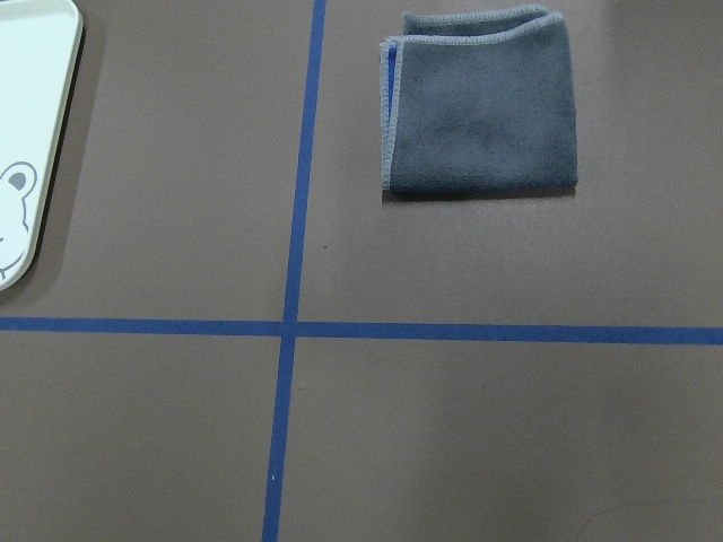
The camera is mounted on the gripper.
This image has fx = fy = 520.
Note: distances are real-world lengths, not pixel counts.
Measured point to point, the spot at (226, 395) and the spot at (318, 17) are 0.293 m apart.
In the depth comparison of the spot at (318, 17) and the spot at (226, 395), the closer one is the spot at (226, 395).
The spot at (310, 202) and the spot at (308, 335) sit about 0.094 m from each other.
